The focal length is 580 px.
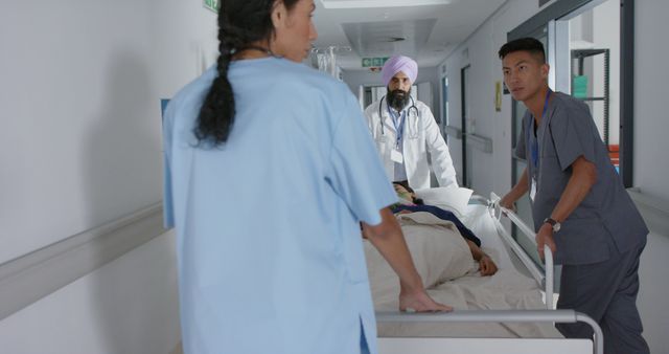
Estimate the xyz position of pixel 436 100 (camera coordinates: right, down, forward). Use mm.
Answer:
(2577, -1943, 14578)

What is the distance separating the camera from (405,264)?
126 centimetres

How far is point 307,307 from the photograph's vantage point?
1146 millimetres

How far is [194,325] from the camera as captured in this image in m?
1.20

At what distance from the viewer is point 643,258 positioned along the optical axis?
9.14 feet

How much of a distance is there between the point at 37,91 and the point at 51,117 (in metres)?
0.09

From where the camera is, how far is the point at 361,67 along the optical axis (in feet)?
43.1

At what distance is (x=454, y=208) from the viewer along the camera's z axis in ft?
11.3

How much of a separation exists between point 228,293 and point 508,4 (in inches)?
195

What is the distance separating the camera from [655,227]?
2457mm

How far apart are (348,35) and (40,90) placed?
19.7ft

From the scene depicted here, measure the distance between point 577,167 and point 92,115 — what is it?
1.68 meters

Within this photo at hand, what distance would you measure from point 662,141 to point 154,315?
2272mm

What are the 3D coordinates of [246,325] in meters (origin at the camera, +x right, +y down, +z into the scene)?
(-0.18, 0.30, 1.15)

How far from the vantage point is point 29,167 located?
5.09ft

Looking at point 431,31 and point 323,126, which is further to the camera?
point 431,31

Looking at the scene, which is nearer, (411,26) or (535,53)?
(535,53)

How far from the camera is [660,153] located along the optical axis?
98.8 inches

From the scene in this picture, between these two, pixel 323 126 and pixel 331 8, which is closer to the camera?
pixel 323 126

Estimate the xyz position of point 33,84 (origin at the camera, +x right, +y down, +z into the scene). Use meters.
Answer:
(-0.82, -0.25, 1.58)

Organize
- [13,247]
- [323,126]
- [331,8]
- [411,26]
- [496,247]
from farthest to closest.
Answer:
[411,26] → [331,8] → [496,247] → [13,247] → [323,126]

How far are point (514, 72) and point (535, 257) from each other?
2958mm

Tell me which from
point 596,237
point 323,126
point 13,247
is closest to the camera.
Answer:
point 323,126
